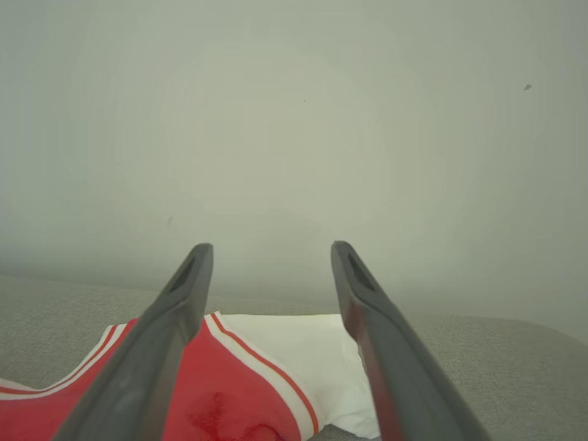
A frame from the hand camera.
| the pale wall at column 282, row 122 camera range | 13.7 inches |
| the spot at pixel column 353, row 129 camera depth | 13.7 inches |
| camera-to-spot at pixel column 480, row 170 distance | 14.1 inches |
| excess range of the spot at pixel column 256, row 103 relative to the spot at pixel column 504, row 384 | 4.3 inches |
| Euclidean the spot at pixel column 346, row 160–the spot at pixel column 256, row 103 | 4.7 inches |
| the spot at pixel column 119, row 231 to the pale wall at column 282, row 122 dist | 10.6 inches |
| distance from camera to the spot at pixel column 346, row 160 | 14.3 inches |
